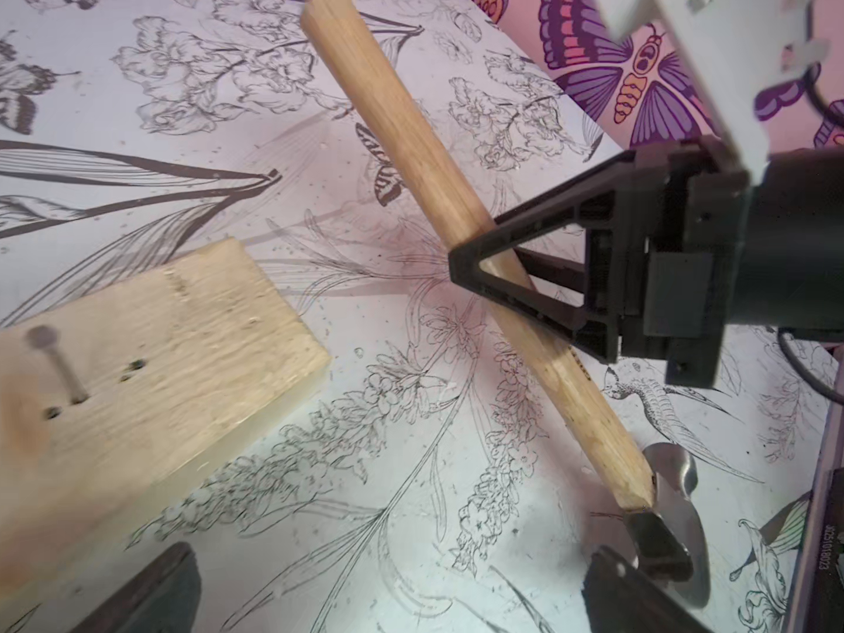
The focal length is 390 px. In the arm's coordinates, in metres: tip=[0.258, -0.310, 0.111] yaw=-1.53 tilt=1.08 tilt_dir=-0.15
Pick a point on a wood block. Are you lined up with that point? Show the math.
Wood block: at (4, 486)
Spot straight below the gripper: (317, 590)
Error right in the picture ≈ -0.110 m
Error up in the picture ≈ 0.024 m
Picture right, in the arm's axes = (cos(yaw), sin(yaw)) = (cos(-1.53), sin(-1.53)) = (0.041, -0.999)
Picture up, in the arm's axes = (-sin(yaw), cos(yaw)) = (0.999, 0.041)
Move = error right · picture right + error up · picture up = -0.110 · (0.041, -0.999) + 0.024 · (0.999, 0.041) = (0.019, 0.111) m
Target = tip + move = (0.258, -0.310) + (0.019, 0.111) = (0.277, -0.199) m
Length of the move = √(0.019² + 0.111²) = 0.113 m
Lined up (within 0.02 m)? 0.113 ≥ 0.02, so no
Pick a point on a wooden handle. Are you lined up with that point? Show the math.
Wooden handle: at (344, 42)
Spot straight below the gripper: (317, 590)
Error right in the picture ≈ -0.030 m (measured in the arm's xy plane; from this camera angle, the point appears right of the landing spot)
Error up in the picture ≈ 0.191 m
Picture right, in the arm's axes = (cos(yaw), sin(yaw)) = (cos(-1.53), sin(-1.53)) = (0.041, -0.999)
Picture up, in the arm's axes = (-sin(yaw), cos(yaw)) = (0.999, 0.041)
Move = error right · picture right + error up · picture up = -0.030 · (0.041, -0.999) + 0.191 · (0.999, 0.041) = (0.190, 0.038) m
Target = tip + move = (0.258, -0.310) + (0.190, 0.038) = (0.448, -0.272) m
Length of the move = √(0.190² + 0.038²) = 0.194 m
Lined up (within 0.02 m)? 0.194 ≥ 0.02, so no
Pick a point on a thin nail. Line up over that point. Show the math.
Thin nail: at (44, 334)
Spot straight below the gripper: (317, 590)
Error right in the picture ≈ -0.119 m
Error up in the picture ≈ 0.075 m
Picture right, in the arm's axes = (cos(yaw), sin(yaw)) = (cos(-1.53), sin(-1.53)) = (0.041, -0.999)
Picture up, in the arm's axes = (-sin(yaw), cos(yaw)) = (0.999, 0.041)
Move = error right · picture right + error up · picture up = -0.119 · (0.041, -0.999) + 0.075 · (0.999, 0.041) = (0.070, 0.122) m
Target = tip + move = (0.258, -0.310) + (0.070, 0.122) = (0.328, -0.188) m
Length of the move = √(0.070² + 0.122²) = 0.141 m
Lined up before the move (within 0.02 m)? 0.141 ≥ 0.02, so no
